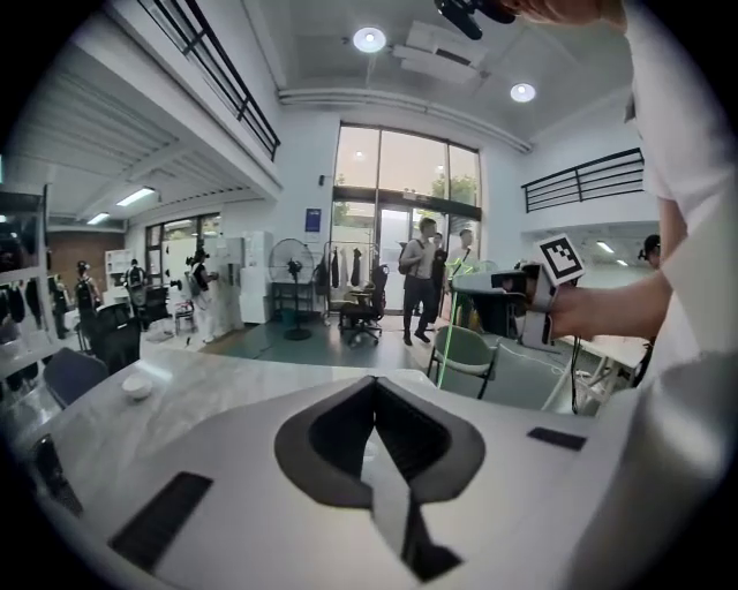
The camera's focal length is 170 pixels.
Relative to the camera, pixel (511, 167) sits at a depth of 3.4 m.
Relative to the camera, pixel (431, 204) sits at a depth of 3.6 m.
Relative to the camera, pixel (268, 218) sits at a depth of 3.0 m.
